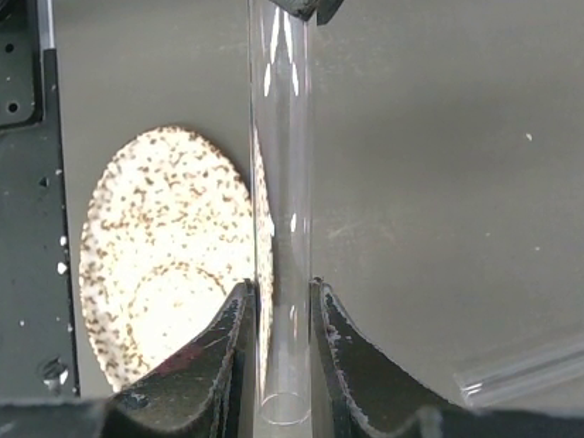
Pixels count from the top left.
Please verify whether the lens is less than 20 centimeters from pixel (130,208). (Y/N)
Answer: N
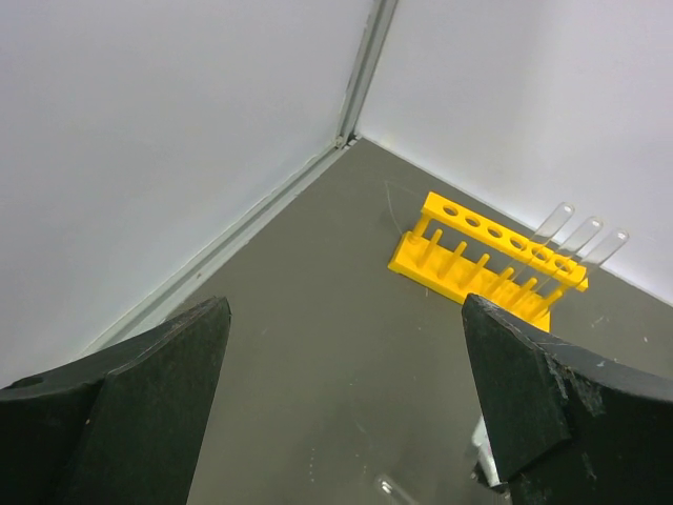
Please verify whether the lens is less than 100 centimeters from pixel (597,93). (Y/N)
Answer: Y
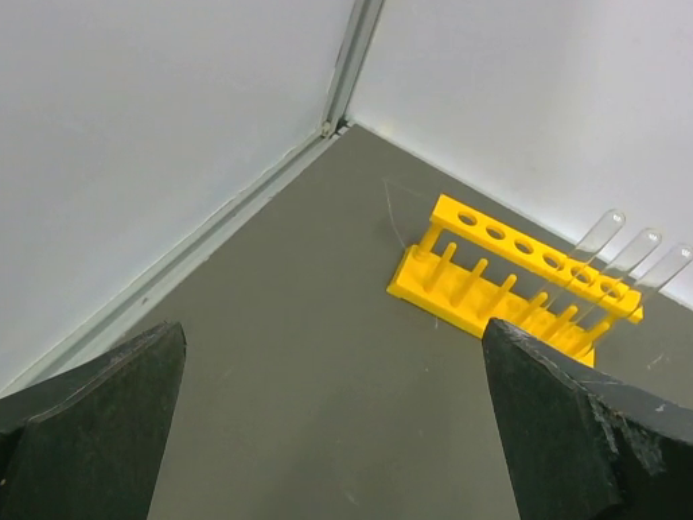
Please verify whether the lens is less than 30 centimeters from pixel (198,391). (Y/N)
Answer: N
